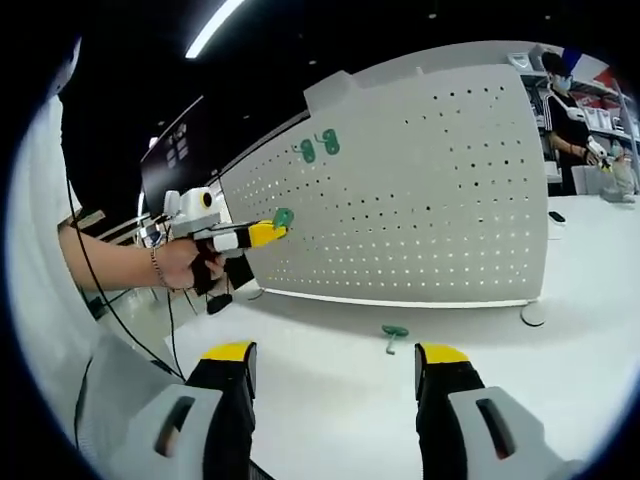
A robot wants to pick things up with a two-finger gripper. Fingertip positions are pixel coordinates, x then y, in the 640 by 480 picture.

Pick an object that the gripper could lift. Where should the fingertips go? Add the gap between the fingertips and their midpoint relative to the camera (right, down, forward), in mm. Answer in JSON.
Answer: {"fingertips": [[388, 344], [397, 324]], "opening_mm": 49, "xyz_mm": [97, 141, 308]}

